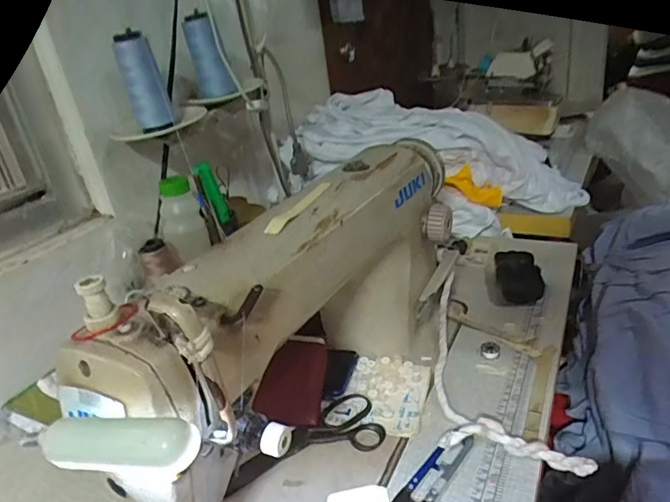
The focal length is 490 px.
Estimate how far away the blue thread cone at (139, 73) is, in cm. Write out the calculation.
Edges: (127, 28), (161, 129)
Physical span ≈ 13.2 cm
Apparent span = √((161 - 127)² + (129 - 28)²) = 107 px
Distance from the camera = focal length · physical span / apparent span = 490 · 13.2 / 107 = 60.4 cm
